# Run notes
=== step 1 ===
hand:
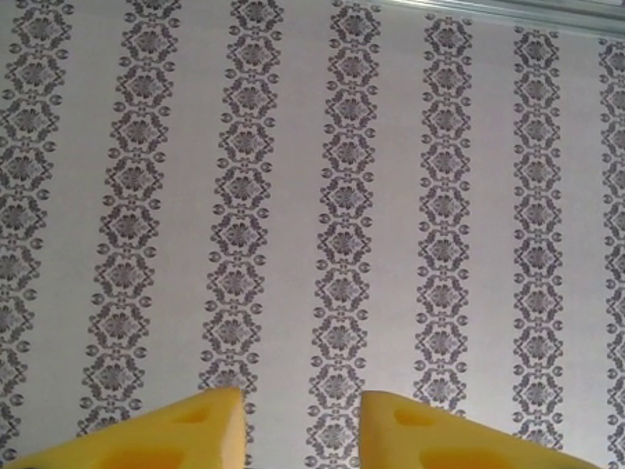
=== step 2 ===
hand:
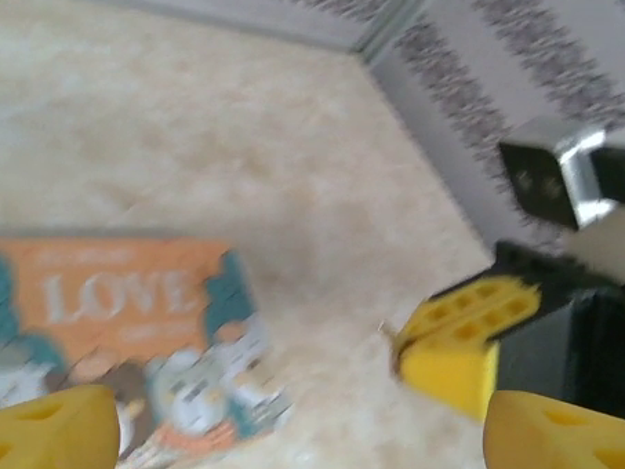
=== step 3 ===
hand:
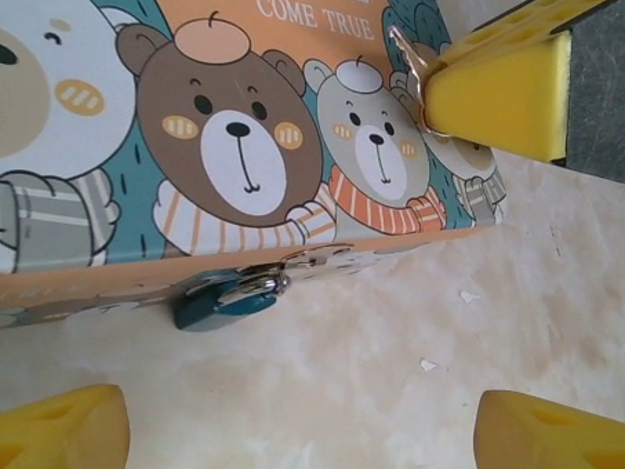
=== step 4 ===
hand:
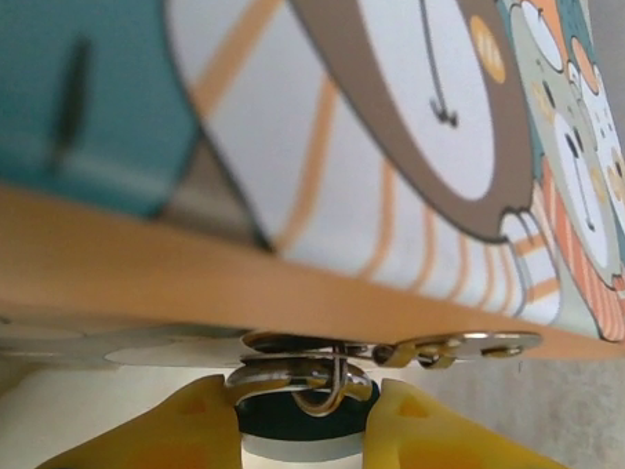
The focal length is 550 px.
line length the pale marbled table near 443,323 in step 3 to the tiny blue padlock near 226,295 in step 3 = 14.4 centimeters
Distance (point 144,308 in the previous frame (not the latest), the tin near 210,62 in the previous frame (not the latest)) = 8.5 centimeters
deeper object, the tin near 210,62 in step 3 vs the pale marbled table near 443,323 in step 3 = the pale marbled table
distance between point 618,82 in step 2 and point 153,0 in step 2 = 58.5 centimeters
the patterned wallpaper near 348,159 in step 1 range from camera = 71.2 centimeters
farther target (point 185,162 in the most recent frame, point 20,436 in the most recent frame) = point 20,436 in the most recent frame
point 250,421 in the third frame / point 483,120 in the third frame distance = 12.2 centimeters
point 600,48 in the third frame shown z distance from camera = 13.5 centimeters
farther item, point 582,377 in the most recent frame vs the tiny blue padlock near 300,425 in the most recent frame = point 582,377 in the most recent frame
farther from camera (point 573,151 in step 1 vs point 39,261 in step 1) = point 573,151 in step 1
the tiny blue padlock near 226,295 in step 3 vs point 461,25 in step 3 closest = the tiny blue padlock near 226,295 in step 3
